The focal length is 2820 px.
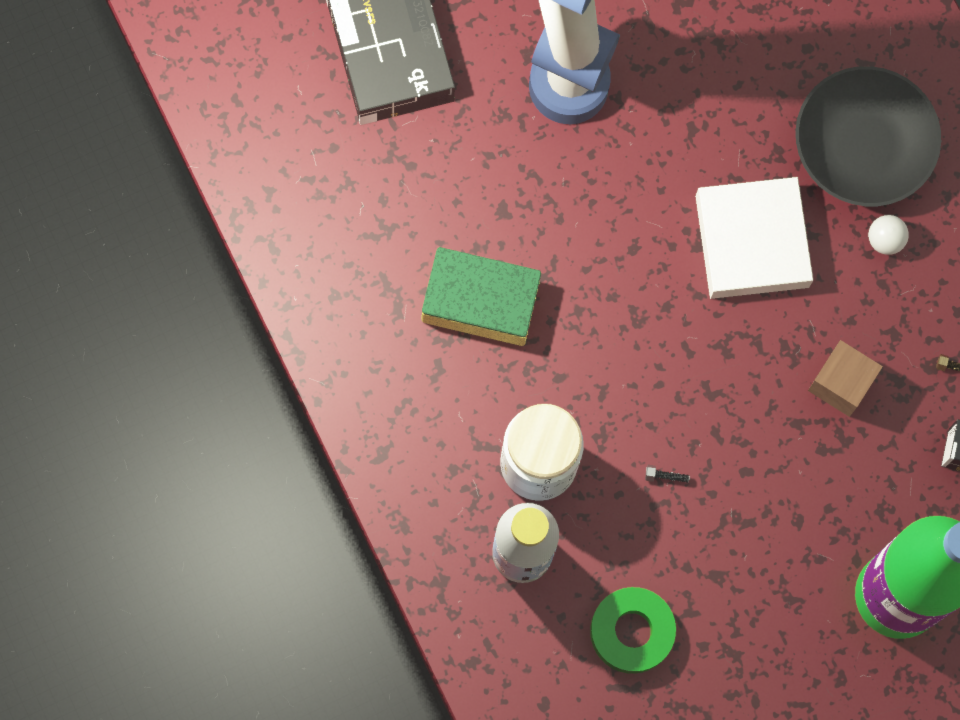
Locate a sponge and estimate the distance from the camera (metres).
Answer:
[480, 296], 2.440 metres

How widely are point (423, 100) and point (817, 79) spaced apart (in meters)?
0.356

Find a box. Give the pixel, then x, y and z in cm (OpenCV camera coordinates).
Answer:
(754, 237), at (24.0, -10.7, 247.1)

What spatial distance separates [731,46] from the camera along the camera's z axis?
8.327 feet

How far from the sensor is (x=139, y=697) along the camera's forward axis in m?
3.064

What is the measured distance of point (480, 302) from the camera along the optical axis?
2439 mm

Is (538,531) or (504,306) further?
(504,306)

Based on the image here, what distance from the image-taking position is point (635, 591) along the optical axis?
94.85 inches

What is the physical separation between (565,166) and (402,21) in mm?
193

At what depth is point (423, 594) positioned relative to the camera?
242.3 centimetres

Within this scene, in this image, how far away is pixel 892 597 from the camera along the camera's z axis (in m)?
2.288

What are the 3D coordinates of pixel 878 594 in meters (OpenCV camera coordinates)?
(0.329, 0.193, 2.329)

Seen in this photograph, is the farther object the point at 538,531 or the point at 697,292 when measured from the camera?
the point at 697,292

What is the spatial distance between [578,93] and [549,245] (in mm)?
136

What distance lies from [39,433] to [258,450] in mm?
243

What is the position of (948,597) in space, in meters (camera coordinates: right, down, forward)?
(0.370, 0.188, 2.229)

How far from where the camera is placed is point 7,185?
318.5 centimetres

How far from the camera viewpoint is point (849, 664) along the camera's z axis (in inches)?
95.26
